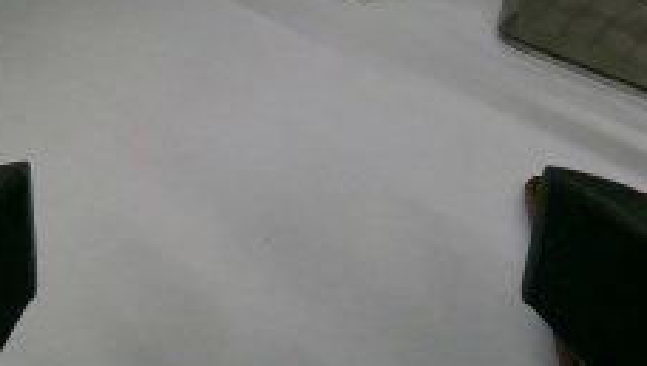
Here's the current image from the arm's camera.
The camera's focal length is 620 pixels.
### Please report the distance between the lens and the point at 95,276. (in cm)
Roughly 15.3 cm

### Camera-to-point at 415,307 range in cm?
Roughly 14.8 cm

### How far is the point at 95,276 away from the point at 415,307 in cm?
Roughly 7.9 cm

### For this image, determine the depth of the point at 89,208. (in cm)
Roughly 16.6 cm

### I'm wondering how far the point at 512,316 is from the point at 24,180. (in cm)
Roughly 11.0 cm

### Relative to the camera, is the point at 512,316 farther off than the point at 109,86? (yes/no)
No

